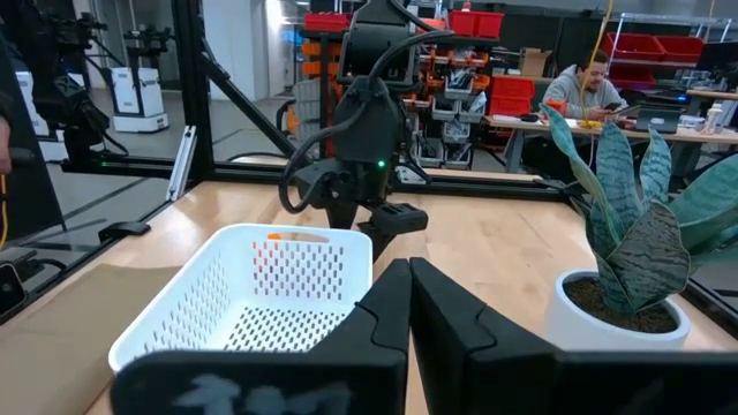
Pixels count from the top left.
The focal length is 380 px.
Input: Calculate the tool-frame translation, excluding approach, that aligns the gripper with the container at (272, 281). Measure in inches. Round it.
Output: Left by 4 in and down by 6 in.
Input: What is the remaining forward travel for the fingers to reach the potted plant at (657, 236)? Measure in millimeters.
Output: Approx. 113 mm.
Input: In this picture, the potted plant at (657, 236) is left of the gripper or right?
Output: Right.
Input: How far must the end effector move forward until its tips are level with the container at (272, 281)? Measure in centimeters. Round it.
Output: Approx. 23 cm.
